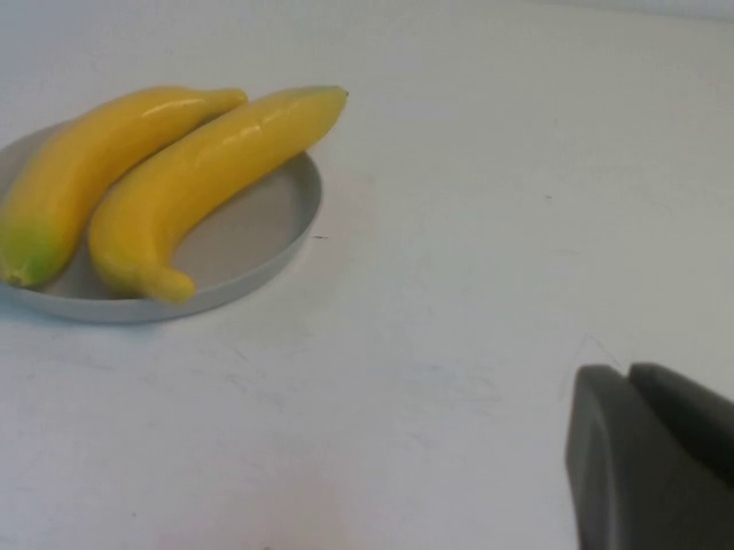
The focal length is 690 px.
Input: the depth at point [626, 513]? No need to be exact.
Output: Around 74 mm
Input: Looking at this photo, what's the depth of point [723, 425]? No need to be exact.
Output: Around 93 mm
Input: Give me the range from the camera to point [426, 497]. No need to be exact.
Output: Around 268 mm
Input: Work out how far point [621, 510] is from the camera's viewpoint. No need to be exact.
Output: Around 78 mm
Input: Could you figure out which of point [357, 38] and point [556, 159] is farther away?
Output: Point [357, 38]
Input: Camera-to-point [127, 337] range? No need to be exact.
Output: Around 320 mm
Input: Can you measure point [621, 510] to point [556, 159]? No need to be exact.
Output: Around 429 mm
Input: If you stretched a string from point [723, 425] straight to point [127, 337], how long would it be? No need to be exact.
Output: Around 275 mm
